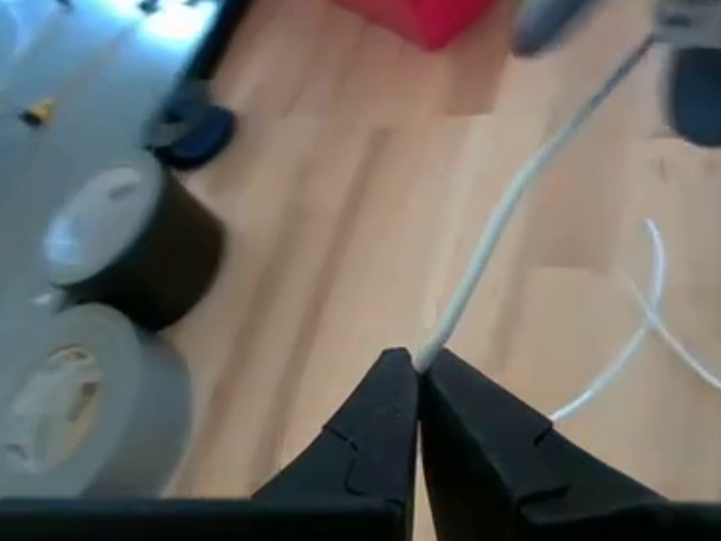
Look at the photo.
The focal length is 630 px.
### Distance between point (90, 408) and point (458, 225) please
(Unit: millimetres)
269 mm.

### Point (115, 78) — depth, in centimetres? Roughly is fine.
244 cm.

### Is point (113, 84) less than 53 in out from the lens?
No.

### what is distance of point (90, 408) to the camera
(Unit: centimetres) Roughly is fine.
41 cm.

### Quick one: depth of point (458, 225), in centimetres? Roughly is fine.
37 cm.

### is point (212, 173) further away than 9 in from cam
Yes.

